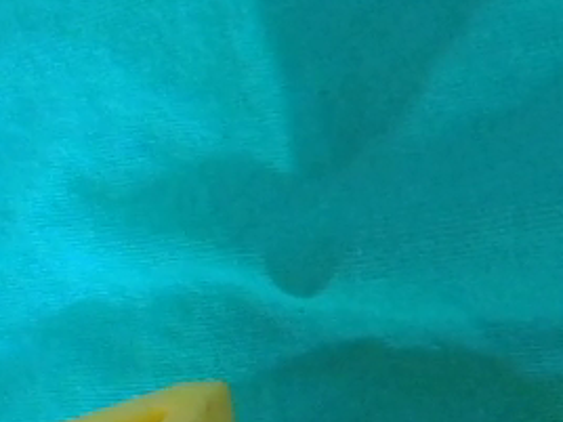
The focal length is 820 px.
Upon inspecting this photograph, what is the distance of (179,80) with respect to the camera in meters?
0.109

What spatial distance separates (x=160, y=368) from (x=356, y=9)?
5.9cm

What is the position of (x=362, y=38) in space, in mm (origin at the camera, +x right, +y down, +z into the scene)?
(10, -21, 98)

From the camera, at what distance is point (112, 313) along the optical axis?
0.408ft

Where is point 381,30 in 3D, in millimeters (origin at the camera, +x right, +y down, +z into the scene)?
(12, -22, 96)

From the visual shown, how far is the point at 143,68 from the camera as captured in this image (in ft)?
0.366

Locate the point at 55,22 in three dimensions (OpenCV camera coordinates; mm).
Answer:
(-31, -26, 116)

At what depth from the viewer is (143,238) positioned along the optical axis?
11.7 cm

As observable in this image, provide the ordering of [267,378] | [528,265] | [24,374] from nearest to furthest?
[528,265], [267,378], [24,374]

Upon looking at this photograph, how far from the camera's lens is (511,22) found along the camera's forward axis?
9.0cm

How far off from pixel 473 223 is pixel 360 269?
0.052 feet

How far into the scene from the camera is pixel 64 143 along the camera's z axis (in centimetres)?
12.0

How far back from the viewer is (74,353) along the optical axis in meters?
0.129

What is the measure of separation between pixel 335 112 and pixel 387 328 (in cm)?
2.8

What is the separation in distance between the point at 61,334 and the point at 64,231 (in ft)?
0.054

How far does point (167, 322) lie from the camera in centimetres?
12.0

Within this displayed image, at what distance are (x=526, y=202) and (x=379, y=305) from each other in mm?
23

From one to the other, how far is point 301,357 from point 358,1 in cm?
4.7

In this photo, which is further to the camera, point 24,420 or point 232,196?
point 24,420

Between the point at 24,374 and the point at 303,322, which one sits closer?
the point at 303,322

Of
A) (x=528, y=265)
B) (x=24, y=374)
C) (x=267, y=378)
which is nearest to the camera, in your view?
(x=528, y=265)

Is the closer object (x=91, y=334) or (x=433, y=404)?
(x=433, y=404)

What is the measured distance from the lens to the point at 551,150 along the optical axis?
9.0 centimetres
